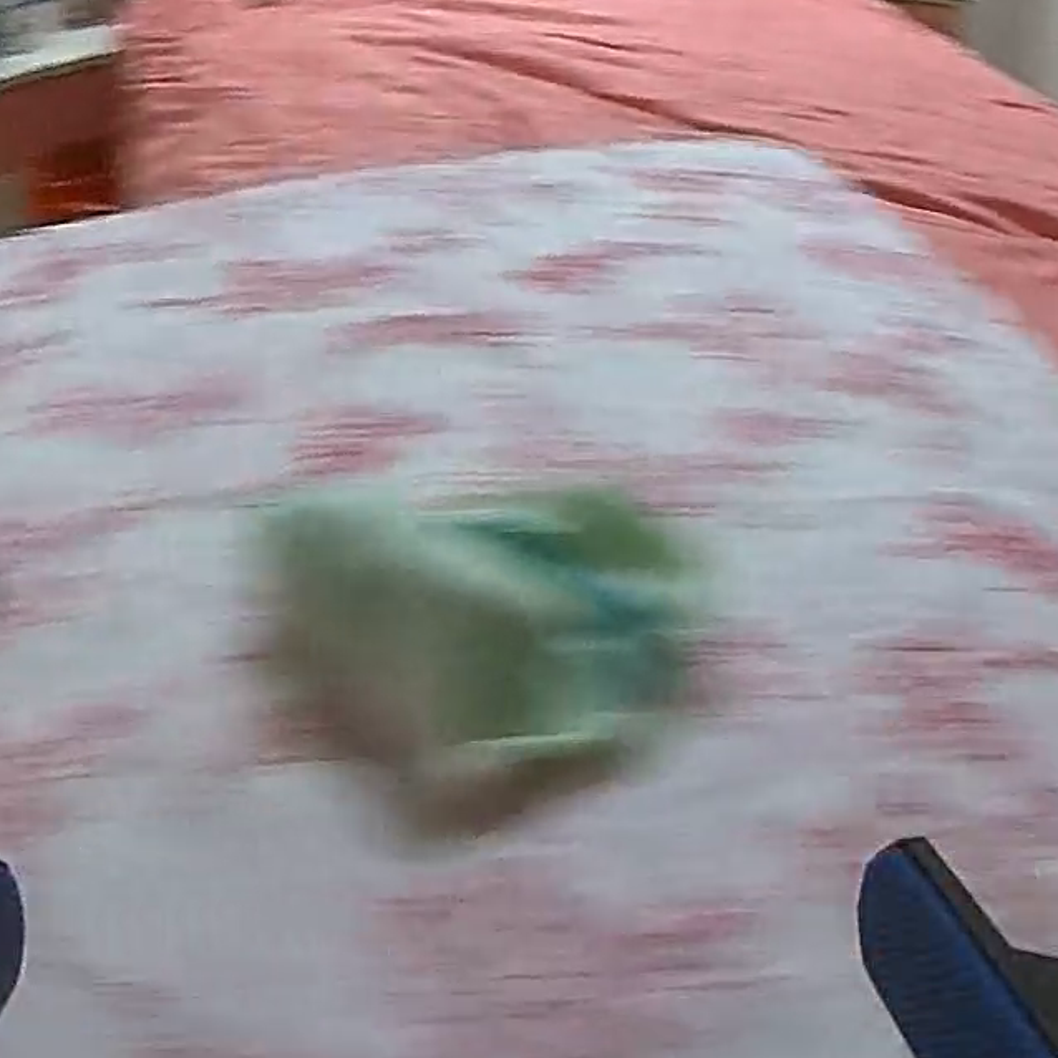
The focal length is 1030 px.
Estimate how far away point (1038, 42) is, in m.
2.44
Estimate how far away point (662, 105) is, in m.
1.21
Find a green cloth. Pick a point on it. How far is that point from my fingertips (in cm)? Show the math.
Where the fingertips would meet: pixel (445, 852), depth ≈ 13.1 cm
Green cloth: pixel (493, 647), depth ≈ 18.6 cm
Ahead = object depth - fingertip depth = 18.6 - 13.1 = 5.5 cm
Right of the fingertips ≈ 0.9 cm
Down from the fingertips ≈ -2.4 cm
Total distance = √(ahead² + right² + down²) = √(5.5² + 0.9² + (-2.4)²) = 6.1 cm
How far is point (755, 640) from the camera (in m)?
0.21
